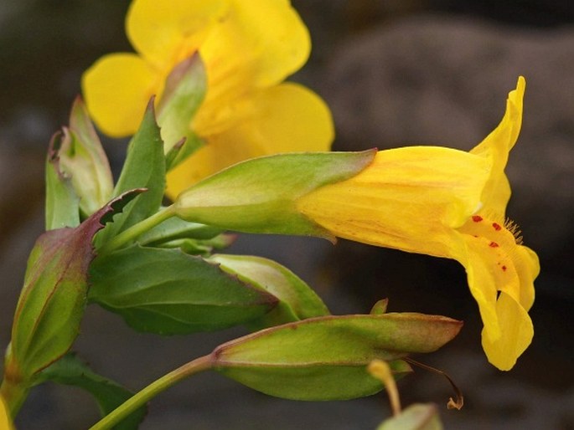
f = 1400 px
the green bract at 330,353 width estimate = 7 mm
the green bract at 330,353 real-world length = 21 mm
